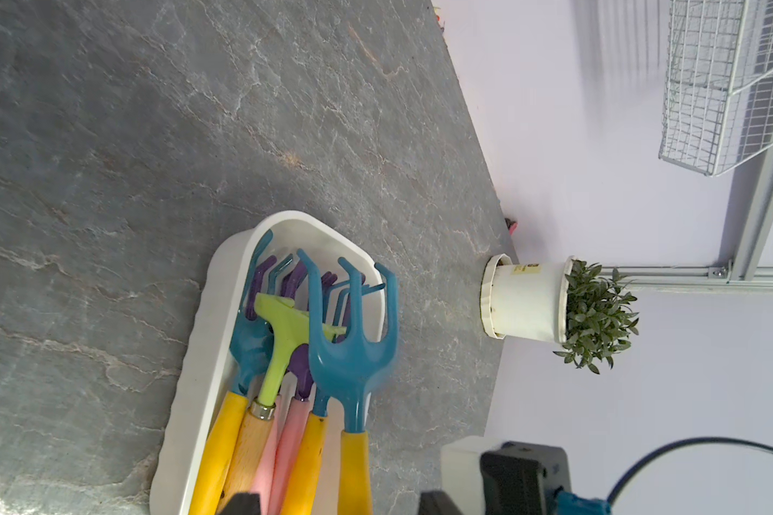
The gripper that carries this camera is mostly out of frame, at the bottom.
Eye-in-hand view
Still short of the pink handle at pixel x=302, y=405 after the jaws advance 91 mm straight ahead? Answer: yes
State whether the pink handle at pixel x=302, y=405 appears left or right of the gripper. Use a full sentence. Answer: Aligning the TCP with the pink handle at pixel x=302, y=405 requires a shift to the left.
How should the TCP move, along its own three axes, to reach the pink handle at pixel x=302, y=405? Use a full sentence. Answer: In the end effector's own frame, reaching the pink handle at pixel x=302, y=405 takes a move of 26 mm to the left, 122 mm down and 177 mm forward.
